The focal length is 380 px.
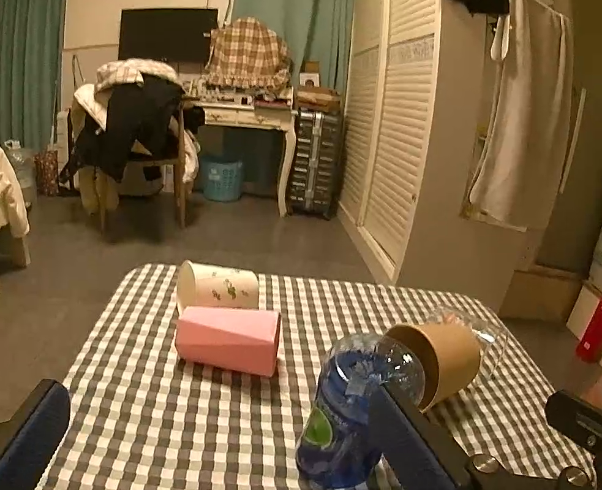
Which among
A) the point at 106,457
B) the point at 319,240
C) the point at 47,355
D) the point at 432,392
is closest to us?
the point at 106,457

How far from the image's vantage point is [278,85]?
8.070 ft

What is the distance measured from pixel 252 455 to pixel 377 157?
1.960 metres

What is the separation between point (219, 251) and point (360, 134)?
1.171 m

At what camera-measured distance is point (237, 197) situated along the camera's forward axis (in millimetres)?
2701

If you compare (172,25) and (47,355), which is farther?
(172,25)

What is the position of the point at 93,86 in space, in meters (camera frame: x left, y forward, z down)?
(0.977, 1.545, -0.820)

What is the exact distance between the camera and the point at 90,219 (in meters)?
2.009

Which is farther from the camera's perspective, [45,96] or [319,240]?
[45,96]

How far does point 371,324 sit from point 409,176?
1.264 meters

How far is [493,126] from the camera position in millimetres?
1295

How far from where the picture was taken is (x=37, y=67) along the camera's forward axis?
235.6 centimetres

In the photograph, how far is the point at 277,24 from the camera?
2430mm

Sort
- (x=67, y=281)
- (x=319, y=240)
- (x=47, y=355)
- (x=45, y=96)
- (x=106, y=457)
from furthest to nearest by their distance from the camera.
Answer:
1. (x=45, y=96)
2. (x=319, y=240)
3. (x=67, y=281)
4. (x=47, y=355)
5. (x=106, y=457)

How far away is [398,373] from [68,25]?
3.338 m

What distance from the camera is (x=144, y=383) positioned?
30.5cm

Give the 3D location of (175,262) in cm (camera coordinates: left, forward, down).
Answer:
(58.1, 168.2, 7.7)

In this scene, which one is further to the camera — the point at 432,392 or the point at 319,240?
the point at 319,240

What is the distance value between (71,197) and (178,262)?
4.347ft

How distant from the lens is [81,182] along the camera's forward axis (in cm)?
184.2

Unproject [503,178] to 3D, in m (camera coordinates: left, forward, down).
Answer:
(-0.813, 1.329, -0.272)

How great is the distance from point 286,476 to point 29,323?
122.9cm

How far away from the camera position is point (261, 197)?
282.0 cm
